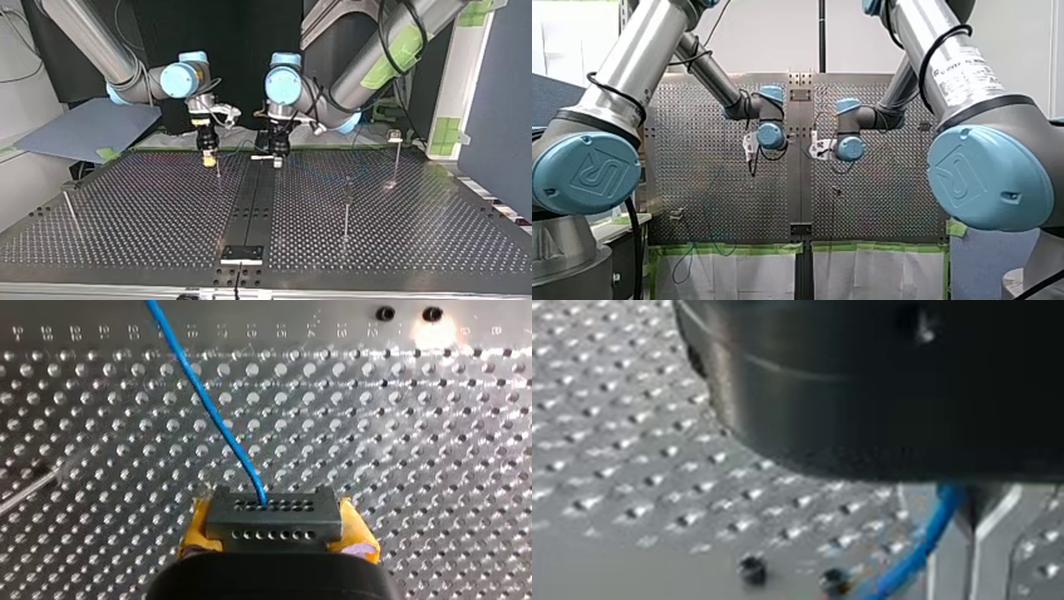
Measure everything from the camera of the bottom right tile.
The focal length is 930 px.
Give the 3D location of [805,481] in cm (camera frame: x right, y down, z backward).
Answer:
(0.3, 1.3, -38.4)

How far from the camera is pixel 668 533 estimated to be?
356mm

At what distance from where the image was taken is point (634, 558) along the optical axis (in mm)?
346

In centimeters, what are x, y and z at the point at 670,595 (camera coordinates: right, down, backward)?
(-4.5, 5.1, -33.0)

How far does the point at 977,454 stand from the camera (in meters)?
0.087

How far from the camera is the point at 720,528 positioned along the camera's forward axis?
36.0cm

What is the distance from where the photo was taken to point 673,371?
0.449 m

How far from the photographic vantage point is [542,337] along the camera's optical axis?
47.0cm

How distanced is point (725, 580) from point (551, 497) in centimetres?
8.3

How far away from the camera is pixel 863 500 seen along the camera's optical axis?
373 mm

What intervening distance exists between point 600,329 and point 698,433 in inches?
3.98

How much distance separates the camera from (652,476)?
1.264 ft

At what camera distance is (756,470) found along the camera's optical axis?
0.389 meters

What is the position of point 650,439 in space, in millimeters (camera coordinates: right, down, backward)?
(-63, -4, -408)
